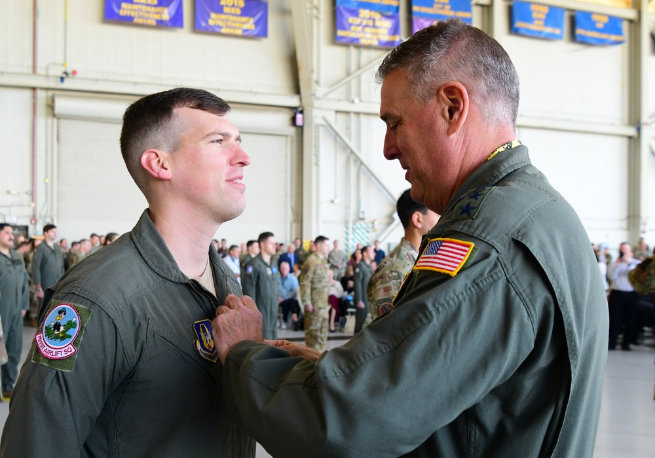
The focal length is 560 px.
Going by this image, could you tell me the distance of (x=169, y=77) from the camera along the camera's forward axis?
13.1 meters

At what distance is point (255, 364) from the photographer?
1081mm

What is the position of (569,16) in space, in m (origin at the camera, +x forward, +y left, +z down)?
(15.66, -6.73, -5.91)

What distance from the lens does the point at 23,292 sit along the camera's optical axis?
700 cm

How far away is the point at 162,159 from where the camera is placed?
1521mm

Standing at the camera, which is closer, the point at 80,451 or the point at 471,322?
the point at 471,322

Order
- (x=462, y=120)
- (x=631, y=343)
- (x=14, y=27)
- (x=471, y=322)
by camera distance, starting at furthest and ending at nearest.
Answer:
(x=14, y=27) > (x=631, y=343) > (x=462, y=120) > (x=471, y=322)

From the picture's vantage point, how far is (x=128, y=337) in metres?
1.27

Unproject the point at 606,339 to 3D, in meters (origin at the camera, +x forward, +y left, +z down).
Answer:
(1.12, -0.55, 0.22)

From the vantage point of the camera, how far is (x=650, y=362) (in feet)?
25.7

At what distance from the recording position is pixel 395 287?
10.8 feet

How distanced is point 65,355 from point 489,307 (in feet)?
2.86

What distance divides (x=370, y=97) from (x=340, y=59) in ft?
4.02

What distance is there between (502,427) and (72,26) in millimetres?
13959

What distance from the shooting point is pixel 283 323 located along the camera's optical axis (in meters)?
11.0

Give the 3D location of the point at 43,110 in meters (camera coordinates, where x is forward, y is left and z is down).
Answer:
(12.55, 6.33, -2.65)

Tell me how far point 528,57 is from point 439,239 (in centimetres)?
1613

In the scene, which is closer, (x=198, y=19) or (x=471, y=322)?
(x=471, y=322)

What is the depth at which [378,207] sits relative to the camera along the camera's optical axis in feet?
47.8

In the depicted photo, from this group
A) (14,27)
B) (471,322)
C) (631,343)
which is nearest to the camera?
(471,322)

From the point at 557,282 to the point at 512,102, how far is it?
458 millimetres

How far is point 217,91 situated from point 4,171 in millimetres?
4996
